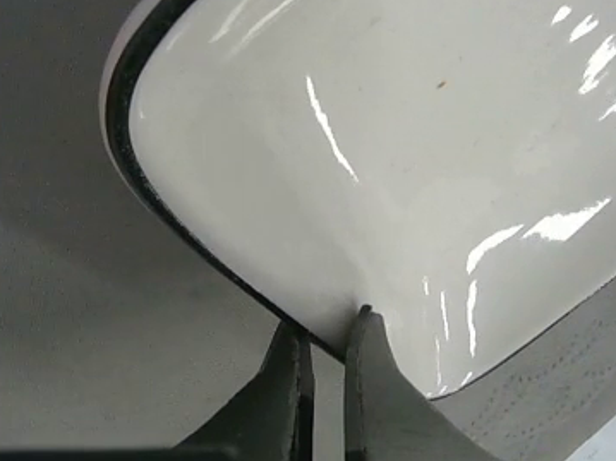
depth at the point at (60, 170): 5.3 inches.
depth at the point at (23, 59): 4.8 inches.
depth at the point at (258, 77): 5.6 inches.
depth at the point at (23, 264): 5.5 inches.
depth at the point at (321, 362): 4.3 inches.
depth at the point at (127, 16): 4.9 inches.
